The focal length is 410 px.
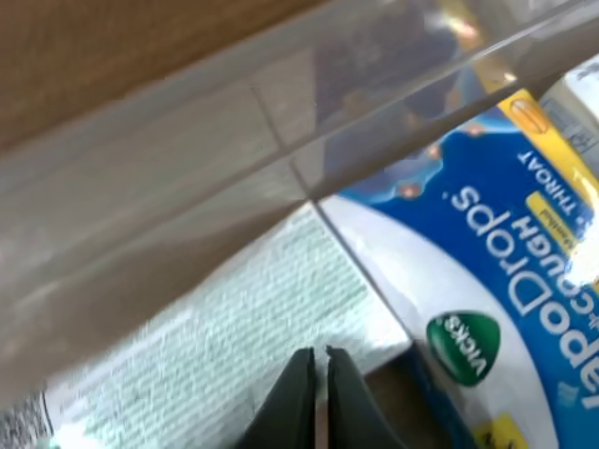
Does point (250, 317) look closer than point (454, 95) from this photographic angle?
Yes

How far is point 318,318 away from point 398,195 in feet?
0.132

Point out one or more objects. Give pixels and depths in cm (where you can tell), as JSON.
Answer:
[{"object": "blue box", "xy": [524, 287], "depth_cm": 10.3}, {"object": "white-and-green box", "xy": [201, 337]}]

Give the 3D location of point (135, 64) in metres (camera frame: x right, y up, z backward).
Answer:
(-0.071, 0.069, -0.179)

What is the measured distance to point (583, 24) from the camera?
6.98 inches

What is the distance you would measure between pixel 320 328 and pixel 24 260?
4.82 inches

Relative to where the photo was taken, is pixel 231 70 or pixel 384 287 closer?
pixel 384 287

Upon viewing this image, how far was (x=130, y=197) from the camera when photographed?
0.536ft

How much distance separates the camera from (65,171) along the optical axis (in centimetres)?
16.7

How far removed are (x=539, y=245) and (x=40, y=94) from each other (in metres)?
0.197

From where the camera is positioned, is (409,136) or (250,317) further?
(409,136)

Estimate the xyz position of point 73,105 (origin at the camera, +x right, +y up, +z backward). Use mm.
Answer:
(-94, 50, -175)

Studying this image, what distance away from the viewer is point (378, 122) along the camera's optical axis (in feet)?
0.539

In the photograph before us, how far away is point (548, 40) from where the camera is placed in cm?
17.5

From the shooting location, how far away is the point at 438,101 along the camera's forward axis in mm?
167

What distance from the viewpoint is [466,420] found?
10.0 cm

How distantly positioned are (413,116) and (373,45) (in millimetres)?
38

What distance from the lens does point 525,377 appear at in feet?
0.325
